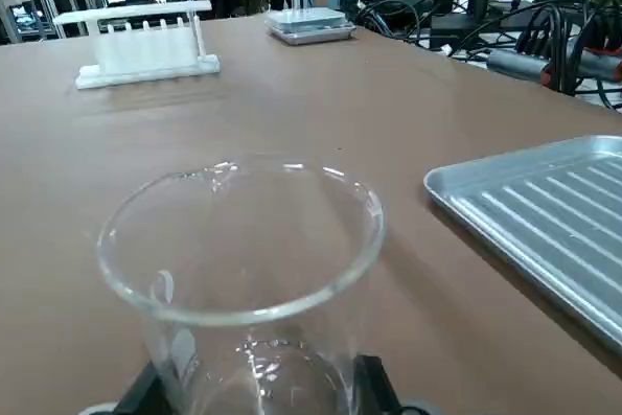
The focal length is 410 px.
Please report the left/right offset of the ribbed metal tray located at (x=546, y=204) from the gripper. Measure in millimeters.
right: 186
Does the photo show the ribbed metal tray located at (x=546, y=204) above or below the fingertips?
above
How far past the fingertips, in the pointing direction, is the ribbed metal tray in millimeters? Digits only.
132
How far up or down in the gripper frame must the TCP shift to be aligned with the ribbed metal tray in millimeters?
up: 54
